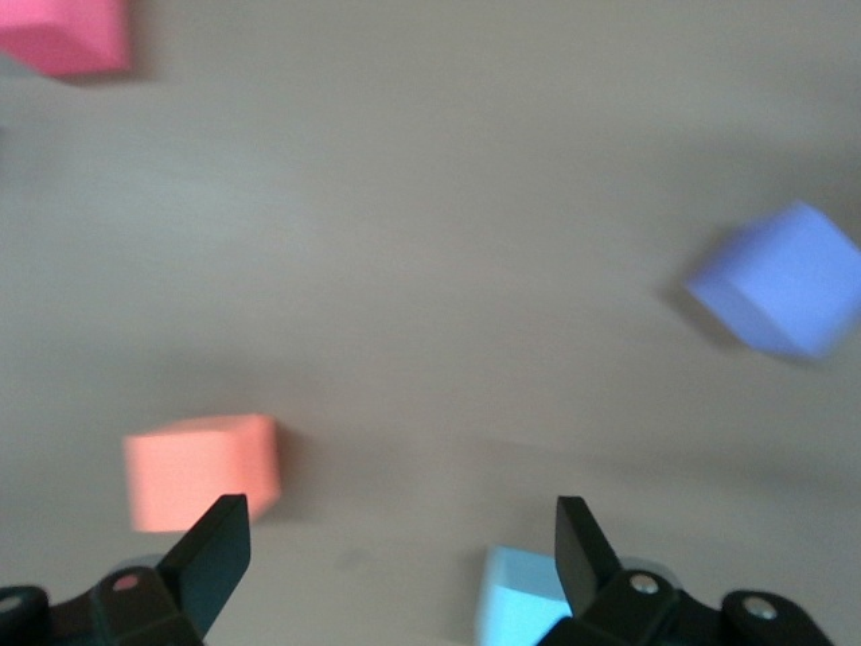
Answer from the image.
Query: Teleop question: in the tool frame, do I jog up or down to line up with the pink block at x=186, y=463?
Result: Down.
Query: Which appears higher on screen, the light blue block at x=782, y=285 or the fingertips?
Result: The light blue block at x=782, y=285.
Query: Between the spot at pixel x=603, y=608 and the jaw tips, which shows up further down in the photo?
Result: The spot at pixel x=603, y=608.
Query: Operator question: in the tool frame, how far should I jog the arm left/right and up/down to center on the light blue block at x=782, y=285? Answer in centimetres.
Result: 20.4 centimetres to the right, 7.5 centimetres up.
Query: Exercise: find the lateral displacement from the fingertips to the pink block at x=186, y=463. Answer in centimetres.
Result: 14.1 centimetres to the left.
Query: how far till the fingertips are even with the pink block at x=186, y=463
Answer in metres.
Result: 0.148 metres.
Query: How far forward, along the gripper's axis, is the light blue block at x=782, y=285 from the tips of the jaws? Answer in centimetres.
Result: 13.2 centimetres.
